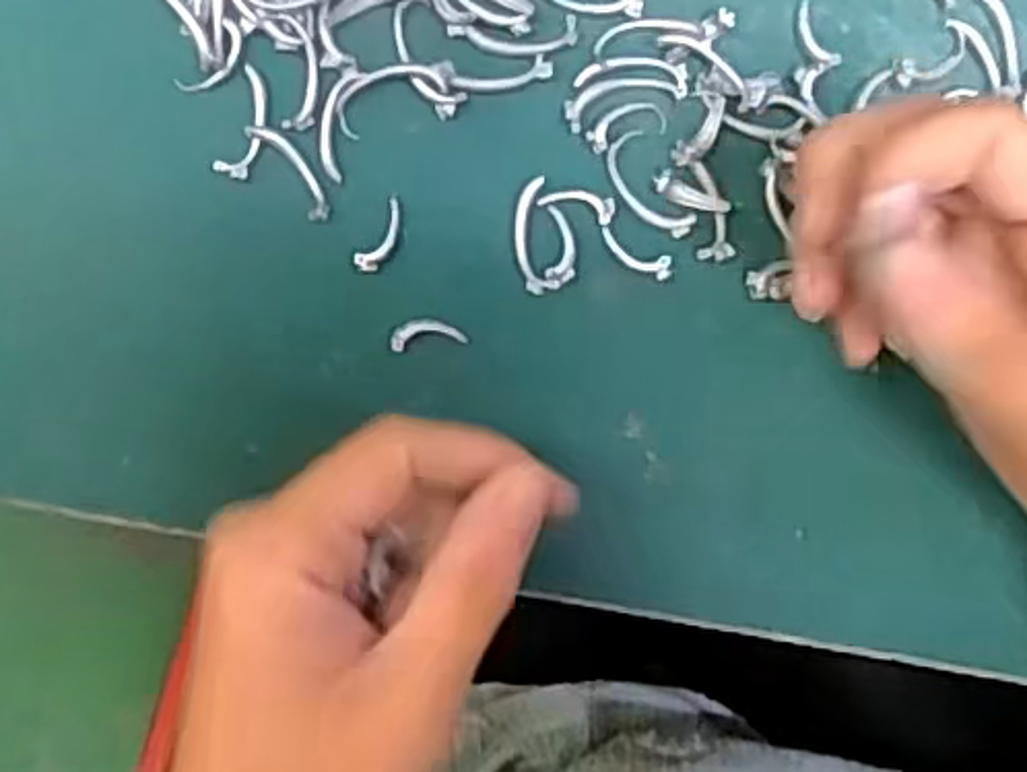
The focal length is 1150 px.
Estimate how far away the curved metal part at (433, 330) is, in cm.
30.1
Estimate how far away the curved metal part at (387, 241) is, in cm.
30.0
